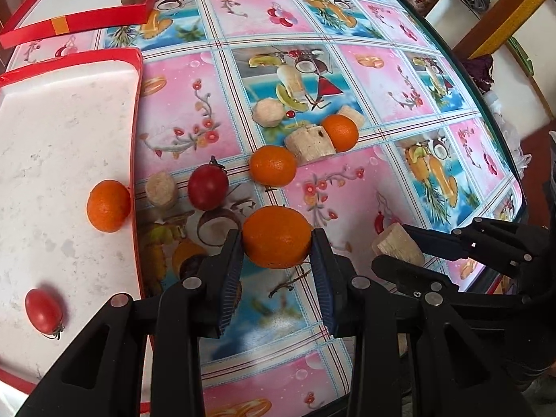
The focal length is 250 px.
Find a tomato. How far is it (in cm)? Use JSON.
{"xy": [208, 182], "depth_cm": 16.6}
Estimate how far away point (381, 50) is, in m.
0.327
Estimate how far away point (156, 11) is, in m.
0.250
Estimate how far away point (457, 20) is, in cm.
93.8
